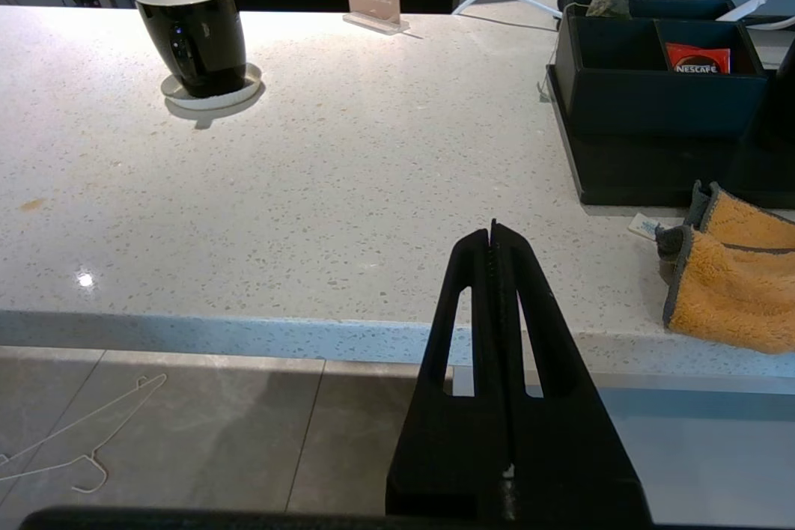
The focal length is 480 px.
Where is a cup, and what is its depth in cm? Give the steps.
Location: (191, 18)
Edge pixels: (156, 47), (242, 30)
Size in pixels = √((242 - 156)² + (47 - 30)²) = 88 px
Actual size ≈ 8.3 cm
Distance from the camera = focal length · actual size / size in pixels = 480 · 8.3 / 88 = 45.3 cm
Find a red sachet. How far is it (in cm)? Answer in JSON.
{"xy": [693, 59], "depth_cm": 45.6}
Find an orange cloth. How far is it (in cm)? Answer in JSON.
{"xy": [787, 287], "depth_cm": 27.2}
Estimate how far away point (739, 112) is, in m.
0.428
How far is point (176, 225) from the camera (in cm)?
35.9
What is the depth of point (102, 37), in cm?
64.7
